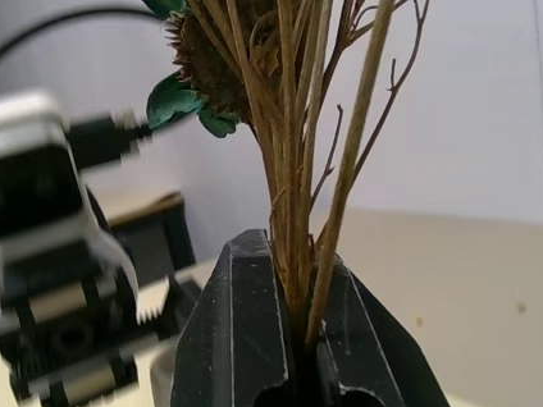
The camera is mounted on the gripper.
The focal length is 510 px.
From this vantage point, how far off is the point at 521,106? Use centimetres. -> 71
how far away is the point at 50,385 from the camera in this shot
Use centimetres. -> 17
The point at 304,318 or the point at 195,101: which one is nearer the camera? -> point at 304,318
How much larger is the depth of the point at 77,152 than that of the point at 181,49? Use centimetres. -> 7
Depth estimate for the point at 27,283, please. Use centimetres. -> 16
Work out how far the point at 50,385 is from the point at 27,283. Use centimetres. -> 4
